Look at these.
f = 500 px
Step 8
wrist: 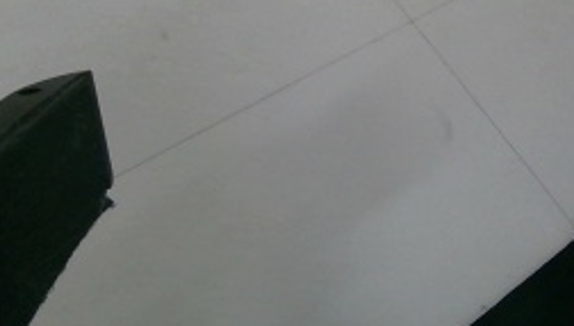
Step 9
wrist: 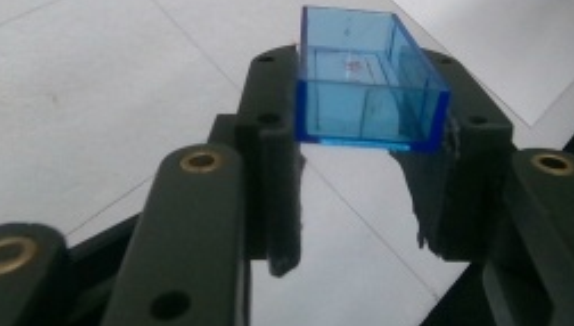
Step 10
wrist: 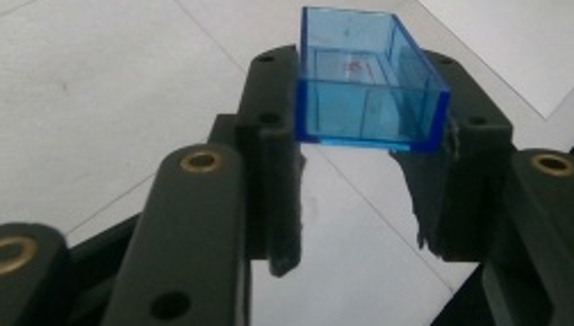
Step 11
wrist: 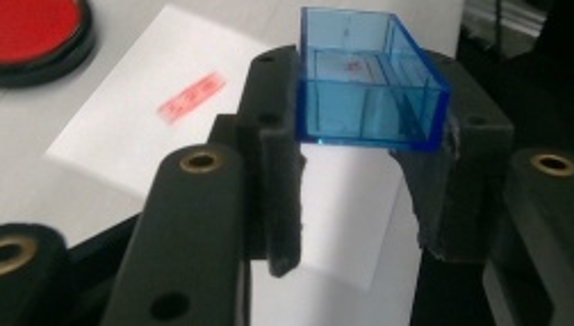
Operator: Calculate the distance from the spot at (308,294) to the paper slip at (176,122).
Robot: 9.9 centimeters
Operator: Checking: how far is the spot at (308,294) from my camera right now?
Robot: 20.3 centimeters
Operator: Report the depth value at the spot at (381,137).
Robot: 9.3 centimeters
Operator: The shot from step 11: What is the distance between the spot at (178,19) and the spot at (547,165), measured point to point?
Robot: 22.6 centimeters
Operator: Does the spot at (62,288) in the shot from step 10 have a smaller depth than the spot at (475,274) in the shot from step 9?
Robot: yes
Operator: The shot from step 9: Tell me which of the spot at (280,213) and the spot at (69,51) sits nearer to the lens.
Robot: the spot at (280,213)
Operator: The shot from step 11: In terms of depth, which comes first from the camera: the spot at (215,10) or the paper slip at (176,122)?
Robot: the paper slip at (176,122)
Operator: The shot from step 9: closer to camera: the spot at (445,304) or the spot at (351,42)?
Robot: the spot at (351,42)
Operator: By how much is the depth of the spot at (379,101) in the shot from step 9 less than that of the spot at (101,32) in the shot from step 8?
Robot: 10.3 centimeters
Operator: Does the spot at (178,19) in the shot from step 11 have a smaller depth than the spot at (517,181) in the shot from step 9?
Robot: no
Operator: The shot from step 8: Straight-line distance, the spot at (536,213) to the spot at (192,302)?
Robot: 12.9 centimeters
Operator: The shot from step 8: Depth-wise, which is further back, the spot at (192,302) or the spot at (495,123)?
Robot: the spot at (495,123)
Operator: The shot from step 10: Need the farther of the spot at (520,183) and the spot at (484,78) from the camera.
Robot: the spot at (484,78)
